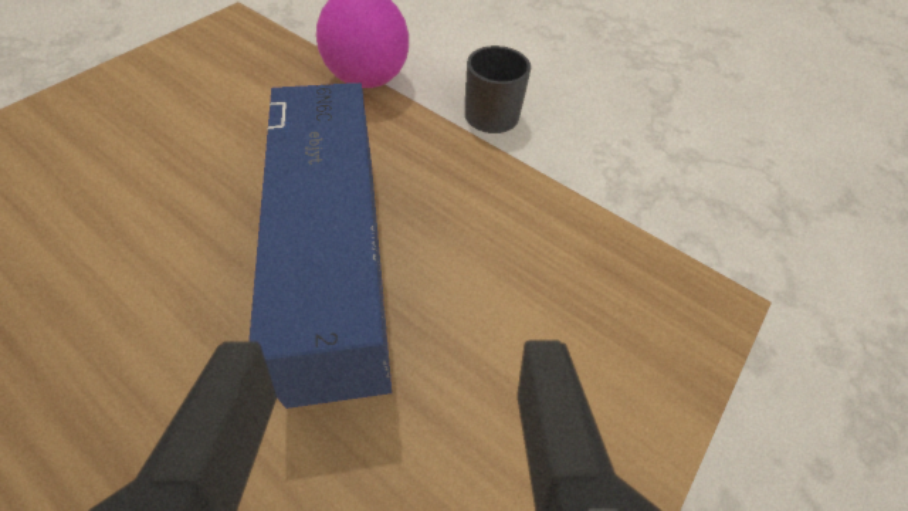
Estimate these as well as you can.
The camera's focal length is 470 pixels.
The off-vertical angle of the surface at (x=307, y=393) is 0 deg.
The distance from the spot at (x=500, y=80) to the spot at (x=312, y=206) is 16.9 cm.
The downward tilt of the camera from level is 55 deg.
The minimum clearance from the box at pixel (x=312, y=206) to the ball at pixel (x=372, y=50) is 4.6 cm.
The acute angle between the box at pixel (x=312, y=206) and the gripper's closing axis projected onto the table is 82 deg.
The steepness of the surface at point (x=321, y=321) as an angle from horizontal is 0 deg.
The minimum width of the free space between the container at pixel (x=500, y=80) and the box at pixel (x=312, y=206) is 6.6 cm.
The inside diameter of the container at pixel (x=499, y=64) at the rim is 3.3 cm.
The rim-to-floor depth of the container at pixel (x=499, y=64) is 3.3 cm.
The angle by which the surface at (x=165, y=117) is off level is 0 deg.
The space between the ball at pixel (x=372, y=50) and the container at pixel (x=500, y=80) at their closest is 4.0 cm.
